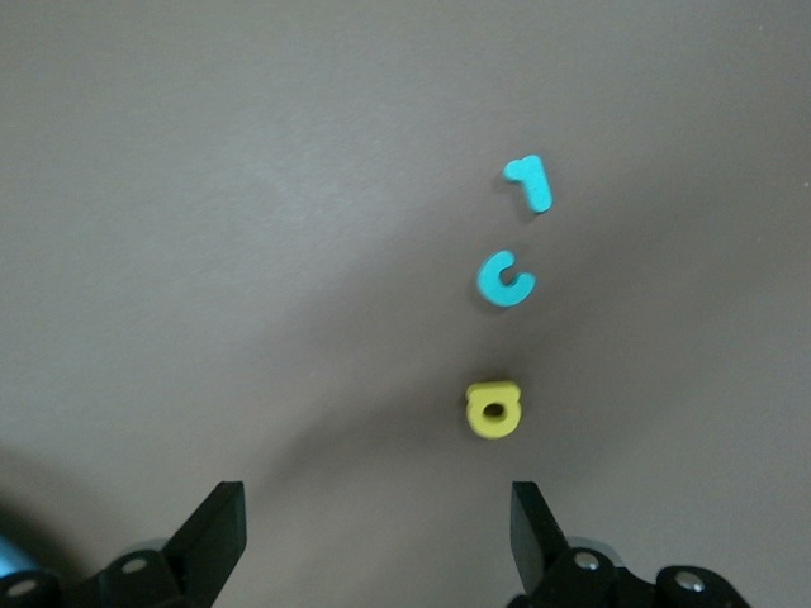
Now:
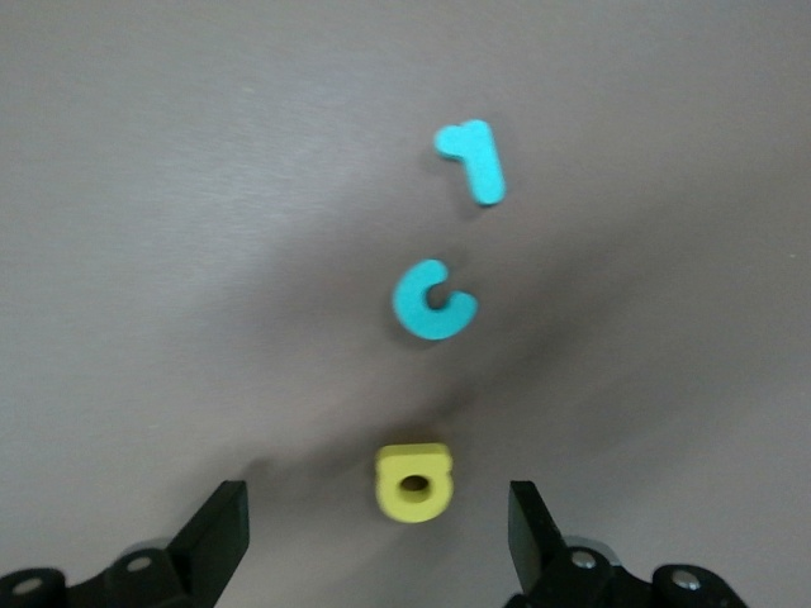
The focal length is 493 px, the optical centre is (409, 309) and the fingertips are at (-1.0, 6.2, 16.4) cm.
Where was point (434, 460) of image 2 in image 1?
[507, 392]
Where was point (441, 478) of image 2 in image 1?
[513, 405]
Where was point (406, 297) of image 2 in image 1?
[486, 276]
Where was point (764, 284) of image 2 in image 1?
[741, 261]
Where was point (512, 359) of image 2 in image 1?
[562, 319]
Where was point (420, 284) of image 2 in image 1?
[496, 267]
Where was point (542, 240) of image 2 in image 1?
[580, 234]
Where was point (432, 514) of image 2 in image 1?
[508, 431]
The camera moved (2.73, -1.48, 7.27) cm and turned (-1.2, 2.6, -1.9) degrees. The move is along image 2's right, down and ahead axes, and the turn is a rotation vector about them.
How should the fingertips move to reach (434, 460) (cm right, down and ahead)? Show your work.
Match in image 1: (507, 392)
Lens distortion: small
Without the rotation = (507, 392) rotated by (1.2, -2.6, 1.9) degrees = (481, 384)
Shift in y = 384 - 460 = -76 px
Pixels from centre = 384 - 309 = 75 px
Depth = (focal length · move down - pixels from centre · move ahead) / shift = (493 · (-1.48) - 75 · 7.27) / (-76) = (-729.64 - 545.25) / (-76) = -1274.89 / (-76) = 16.8 cm
Right of the camera = (x - centre x) · depth / focal length = (434 - 409) · 16.8 / 493 = 0.9 cm
Down from the camera = (y - centre y) · depth / focal length = (460 - 309) · 16.8 / 493 = 5.1 cm
From the fingertips = (right, down, depth) - fingertips = (0.9, 5.1, 16.8) - (-1.0, 6.2, 16.4) = (1.9, -1.1, 0.4) cm
If I closed now, would that point be between the fingertips? yes
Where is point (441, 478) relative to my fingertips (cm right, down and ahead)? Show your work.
Match in image 1: (513, 405)
Lens distortion: small
Without the rotation = (513, 405) rotated by (1.2, -2.6, 1.9) degrees = (486, 397)
Shift in y = 397 - 478 = -81 px
Pixels from centre = 397 - 309 = 88 px
Depth = (focal length · move down - pixels from centre · move ahead) / shift = (493 · (-1.48) - 88 · 7.27) / (-81) = (-729.64 - 639.76) / (-81) = -1369.4 / (-81) = 16.9 cm
Right of the camera = (x - centre x) · depth / focal length = (441 - 409) · 16.9 / 493 = 1.1 cm
Down from the camera = (y - centre y) · depth / focal length = (478 - 309) · 16.9 / 493 = 5.8 cm
From the fingertips = (right, down, depth) - fingertips = (1.1, 5.8, 16.9) - (-1.0, 6.2, 16.4) = (2.1, -0.4, 0.5) cm
If I closed now, would that point be between the fingertips? maybe
